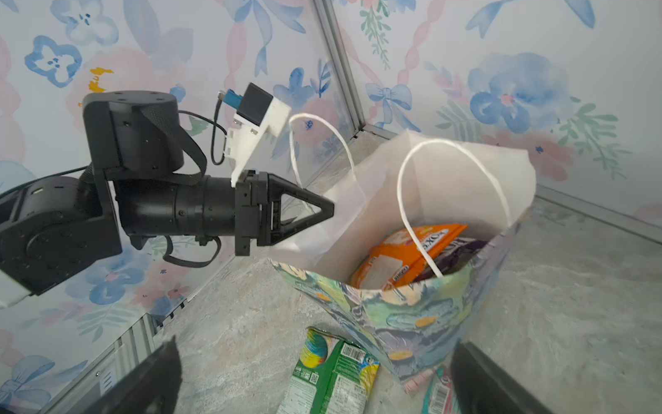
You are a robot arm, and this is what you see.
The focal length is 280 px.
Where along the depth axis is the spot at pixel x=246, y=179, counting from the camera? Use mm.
262 mm.
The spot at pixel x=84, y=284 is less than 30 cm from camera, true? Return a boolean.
False
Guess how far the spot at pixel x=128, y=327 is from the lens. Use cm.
65.0 cm.
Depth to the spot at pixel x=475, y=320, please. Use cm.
43.0 cm.
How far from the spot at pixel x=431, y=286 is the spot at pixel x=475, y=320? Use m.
0.276 m.
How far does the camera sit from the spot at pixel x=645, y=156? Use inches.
15.7 in.
